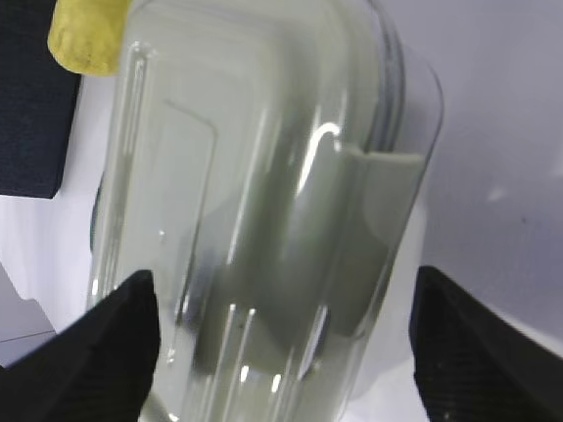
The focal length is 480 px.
For the spot at pixel (412, 359) versus the spot at pixel (83, 399), the deeper object is the spot at pixel (412, 359).
The real-world distance between the spot at pixel (367, 283) and the spot at pixel (83, 399) is approximately 2.4 inches.
Measured from the camera, the farther of the spot at pixel (49, 222) and the spot at pixel (210, 287) is the spot at pixel (49, 222).
